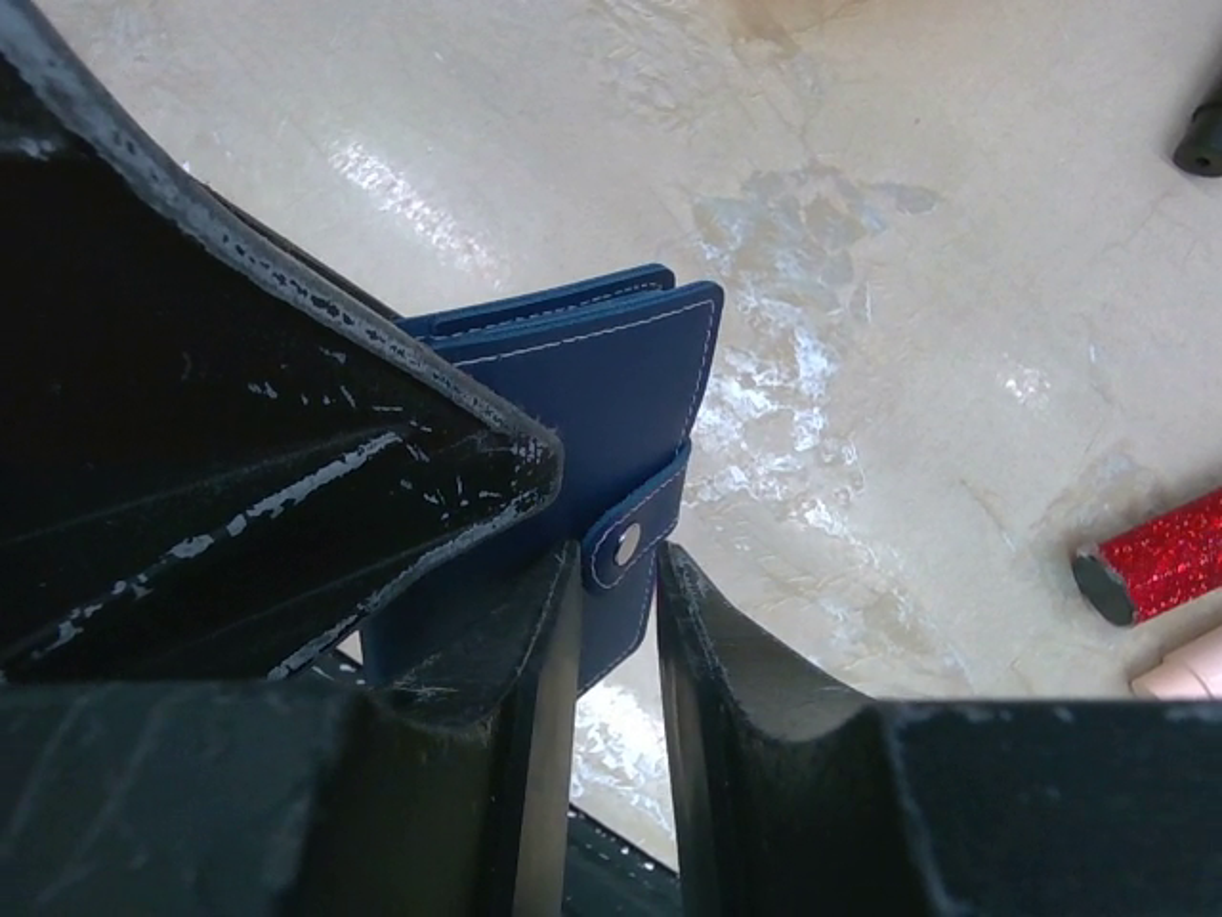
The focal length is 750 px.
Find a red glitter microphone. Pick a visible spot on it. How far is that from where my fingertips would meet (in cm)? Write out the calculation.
Where the fingertips would meet: at (618, 560), depth ≈ 14.9 cm
Red glitter microphone: at (1165, 562), depth ≈ 33.3 cm
Forward = object depth - fingertip depth = 33.3 - 14.9 = 18.4 cm
Right of the fingertips ≈ 24.4 cm
Down from the fingertips ≈ 2.4 cm
Total distance = sqrt(forward^2 + right^2 + down^2) = sqrt(18.4^2 + 24.4^2 + 2.4^2) = 30.7 cm
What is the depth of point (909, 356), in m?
0.355
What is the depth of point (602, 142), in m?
0.342
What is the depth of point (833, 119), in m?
0.346
